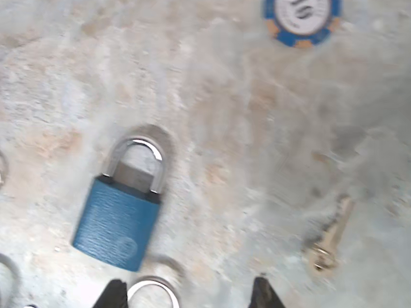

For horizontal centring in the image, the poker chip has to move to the left.
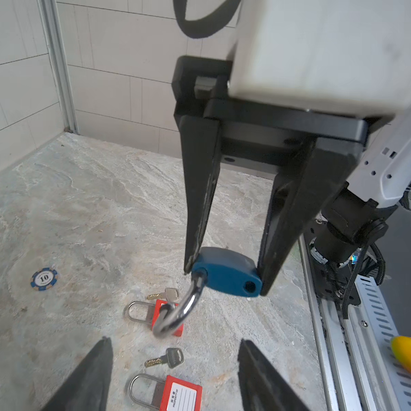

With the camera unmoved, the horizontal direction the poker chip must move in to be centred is right.
